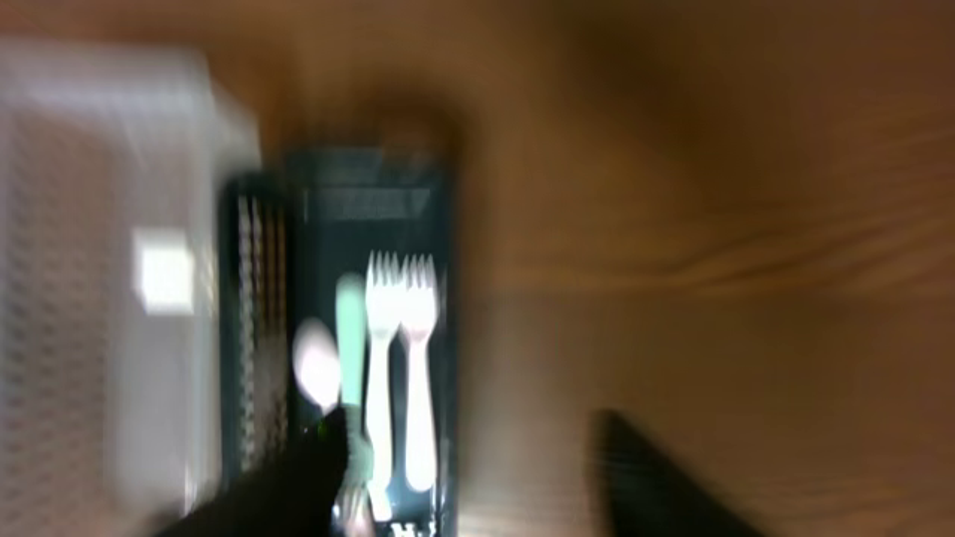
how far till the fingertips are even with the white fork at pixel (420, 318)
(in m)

About 0.232 m.

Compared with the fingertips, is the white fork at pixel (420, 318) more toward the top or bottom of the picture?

Top.

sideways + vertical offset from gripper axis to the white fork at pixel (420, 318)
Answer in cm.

4.0 cm to the left and 10.9 cm down.

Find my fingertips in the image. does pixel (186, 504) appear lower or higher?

Lower.

